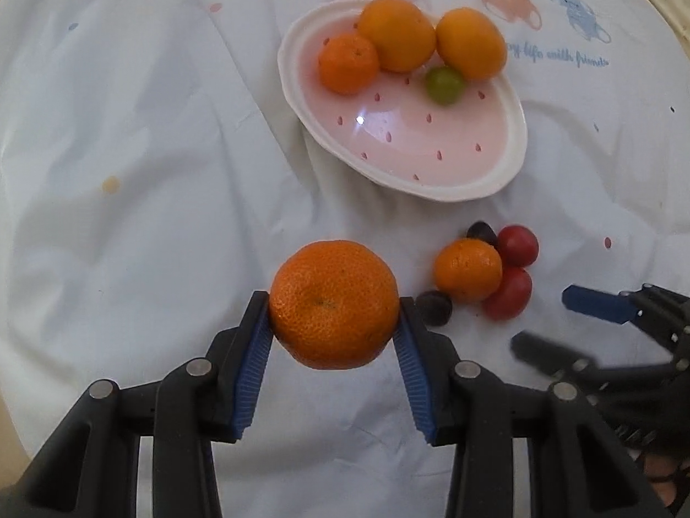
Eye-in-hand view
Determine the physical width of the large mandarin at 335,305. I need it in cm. 4.3 cm
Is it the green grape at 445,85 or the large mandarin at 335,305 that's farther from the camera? the green grape
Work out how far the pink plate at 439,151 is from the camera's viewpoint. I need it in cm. 23.8 cm
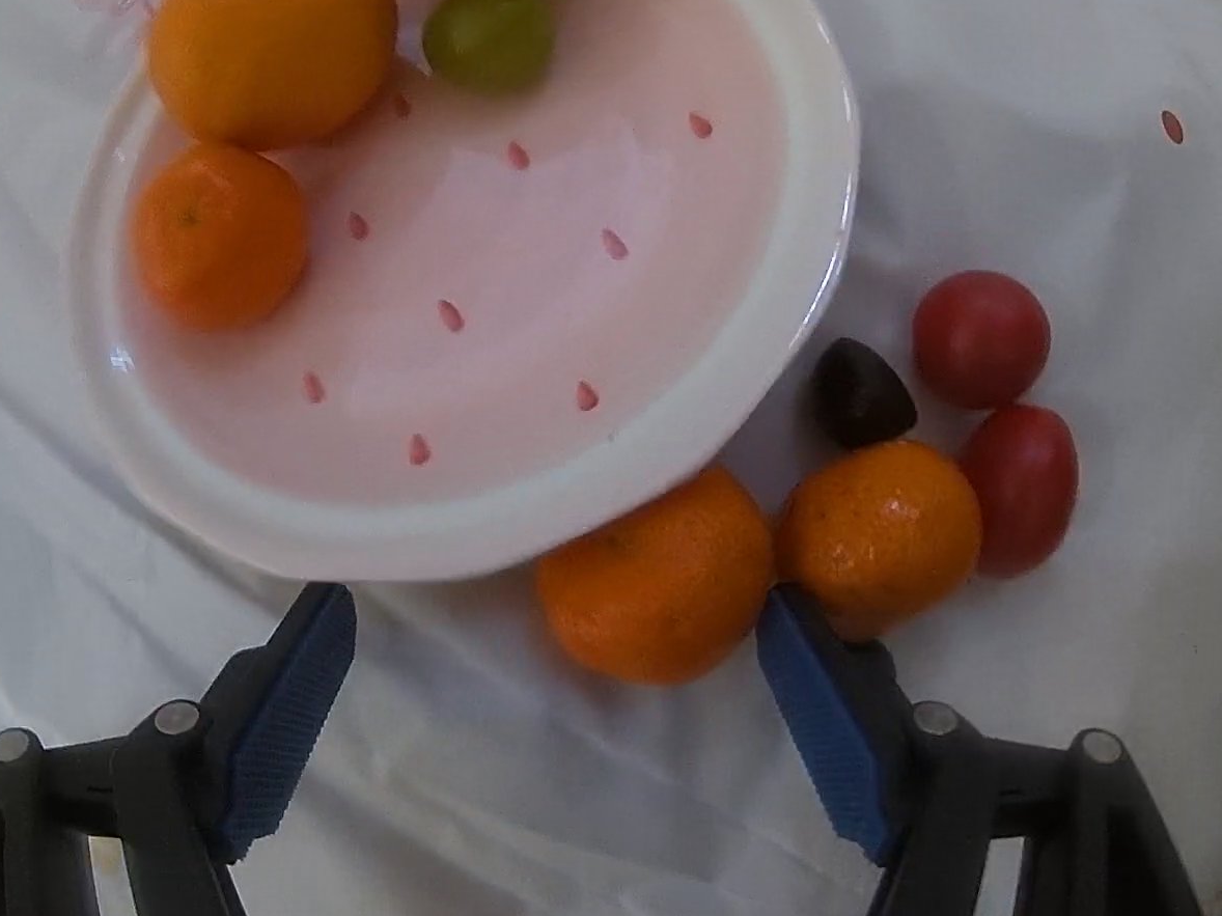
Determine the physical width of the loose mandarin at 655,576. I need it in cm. 4.4 cm
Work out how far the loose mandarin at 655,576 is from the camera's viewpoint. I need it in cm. 10.5 cm
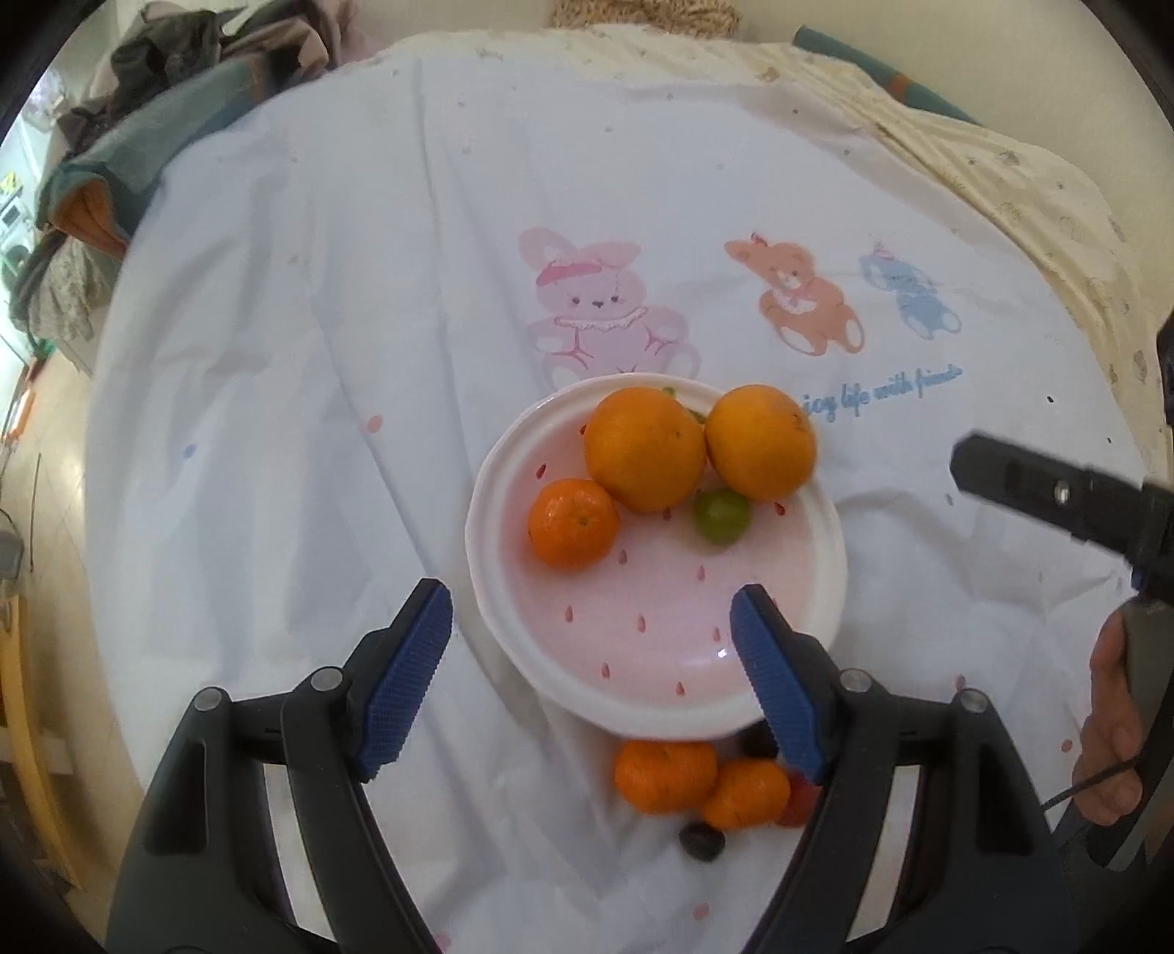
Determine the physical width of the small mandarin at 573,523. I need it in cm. 4.2 cm
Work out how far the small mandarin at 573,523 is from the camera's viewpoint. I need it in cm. 19.7 cm
